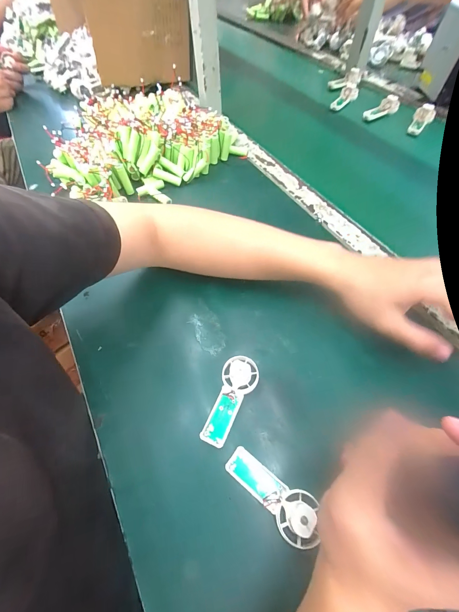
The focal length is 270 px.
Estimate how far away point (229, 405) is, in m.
0.277
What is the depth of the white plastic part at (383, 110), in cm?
62.5
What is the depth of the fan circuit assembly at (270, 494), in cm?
24.1
